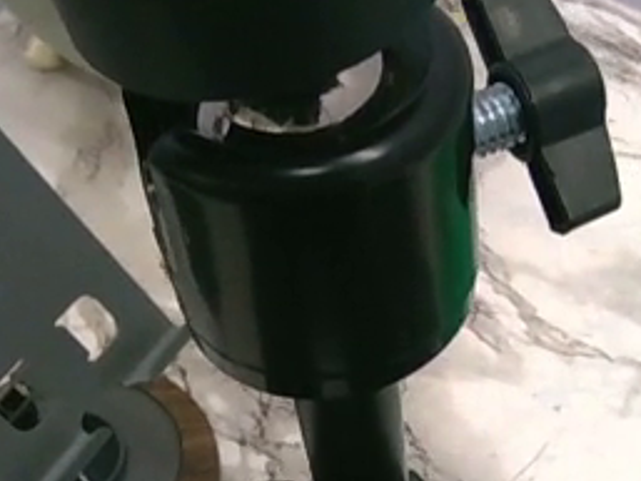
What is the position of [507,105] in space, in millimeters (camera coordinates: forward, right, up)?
(93, 18, 12)

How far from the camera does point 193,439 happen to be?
326 mm

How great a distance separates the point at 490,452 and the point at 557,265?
9.8 centimetres

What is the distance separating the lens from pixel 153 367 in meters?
0.278

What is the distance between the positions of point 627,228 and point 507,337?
84 millimetres

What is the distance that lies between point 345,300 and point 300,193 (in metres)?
0.012

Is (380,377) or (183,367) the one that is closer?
(380,377)

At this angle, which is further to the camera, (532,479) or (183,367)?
(183,367)

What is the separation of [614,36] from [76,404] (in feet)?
1.187

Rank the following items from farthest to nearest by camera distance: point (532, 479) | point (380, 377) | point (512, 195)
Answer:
point (512, 195)
point (532, 479)
point (380, 377)

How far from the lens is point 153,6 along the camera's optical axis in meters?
0.073

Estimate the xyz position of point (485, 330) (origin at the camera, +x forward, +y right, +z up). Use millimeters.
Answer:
(364, 62, -34)

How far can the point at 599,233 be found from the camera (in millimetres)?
403

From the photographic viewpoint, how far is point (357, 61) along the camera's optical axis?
0.079 m

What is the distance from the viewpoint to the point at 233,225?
0.086 metres

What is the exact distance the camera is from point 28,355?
262mm

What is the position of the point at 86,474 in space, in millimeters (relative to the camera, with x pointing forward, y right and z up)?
(309, -74, -74)

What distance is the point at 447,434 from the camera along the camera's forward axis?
1.082 ft

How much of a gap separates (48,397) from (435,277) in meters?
0.193

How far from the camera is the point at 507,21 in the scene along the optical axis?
0.093 m

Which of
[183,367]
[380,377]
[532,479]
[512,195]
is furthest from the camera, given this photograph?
[512,195]

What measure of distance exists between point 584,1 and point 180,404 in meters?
0.334
